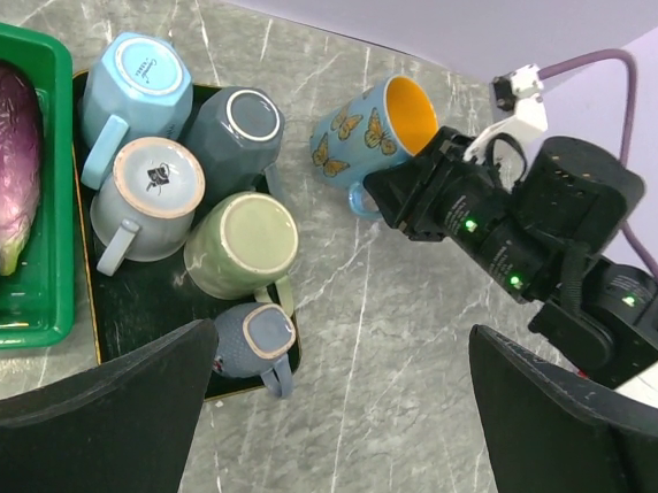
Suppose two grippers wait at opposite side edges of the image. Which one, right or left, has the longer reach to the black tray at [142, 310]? Right
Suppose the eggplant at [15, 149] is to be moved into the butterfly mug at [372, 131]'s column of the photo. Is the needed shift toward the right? Yes
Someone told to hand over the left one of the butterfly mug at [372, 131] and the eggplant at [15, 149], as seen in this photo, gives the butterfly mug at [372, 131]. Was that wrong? Yes
